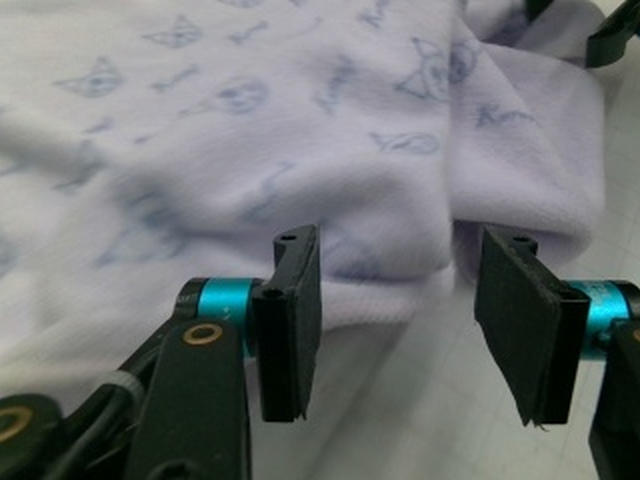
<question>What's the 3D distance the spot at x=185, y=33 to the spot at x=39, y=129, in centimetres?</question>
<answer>roughly 9.4 centimetres</answer>
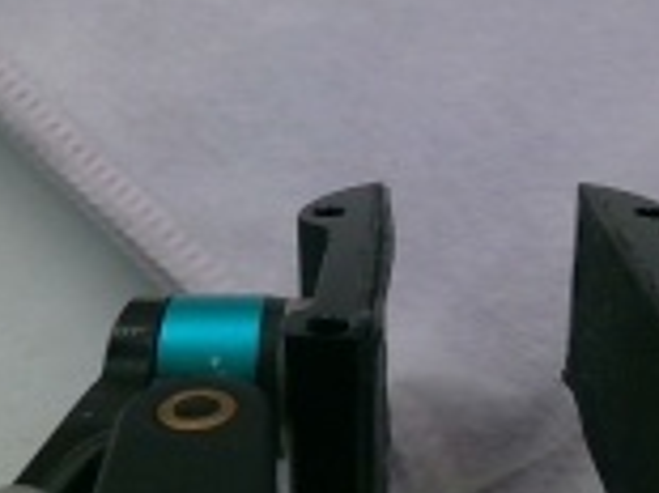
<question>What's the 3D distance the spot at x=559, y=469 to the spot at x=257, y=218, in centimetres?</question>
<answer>roughly 5.6 centimetres</answer>
